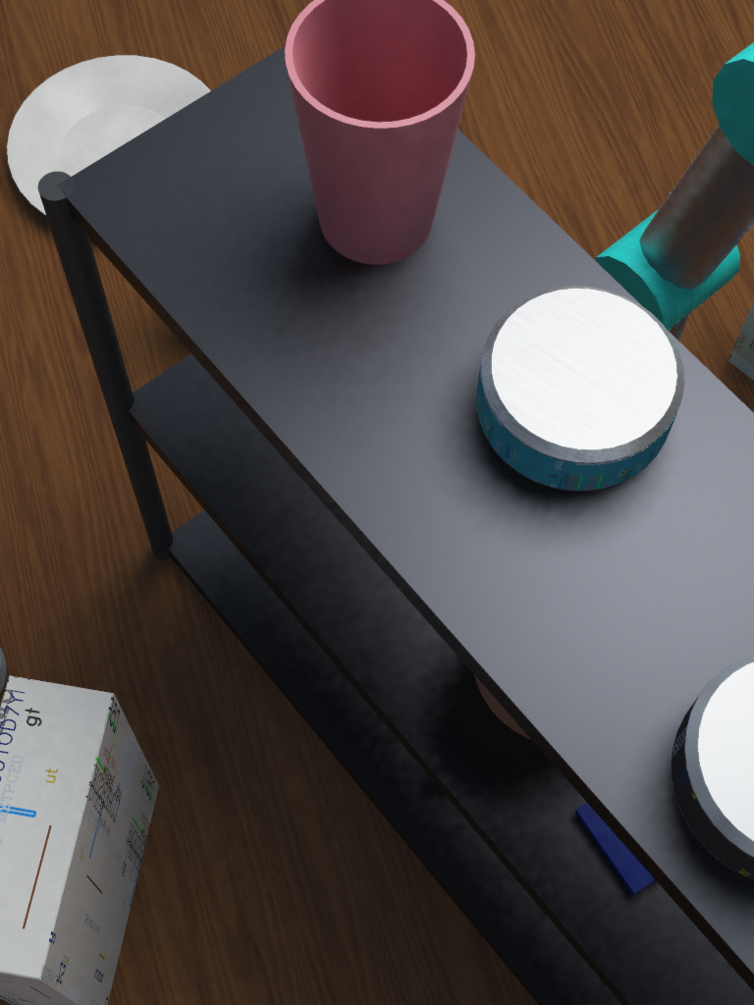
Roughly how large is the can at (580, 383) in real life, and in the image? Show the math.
Real size ~ 8.8 cm
Endpoints: (559, 489), (599, 289)
Size in pixels = sqrt((599 - 559)**2 + (489 - 289)**2) = 204 px
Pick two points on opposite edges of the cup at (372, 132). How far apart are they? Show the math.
Real size ~ 6.3 cm
Endpoints: (300, 132), (456, 132)
Size in pixels = 456 - 300 = 156 px
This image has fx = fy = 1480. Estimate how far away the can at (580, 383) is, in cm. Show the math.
Distance from the camera = focal length * real size / size in pixels = 1480 * 8.8 / 204 = 63.8 cm
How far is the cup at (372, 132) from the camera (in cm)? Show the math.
Distance from the camera = focal length * real size / size in pixels = 1480 * 6.3 / 156 = 59.8 cm
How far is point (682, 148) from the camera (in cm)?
124.3
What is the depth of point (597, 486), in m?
0.619
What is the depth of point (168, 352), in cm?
115.3
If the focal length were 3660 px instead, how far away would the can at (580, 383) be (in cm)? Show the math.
Distance from the camera = focal length * real size / size in pixels = 3660 * 8.8 / 204 = 157.9 cm
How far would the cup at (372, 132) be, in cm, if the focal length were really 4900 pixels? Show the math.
Distance from the camera = focal length * real size / size in pixels = 4900 * 6.3 / 156 = 197.9 cm
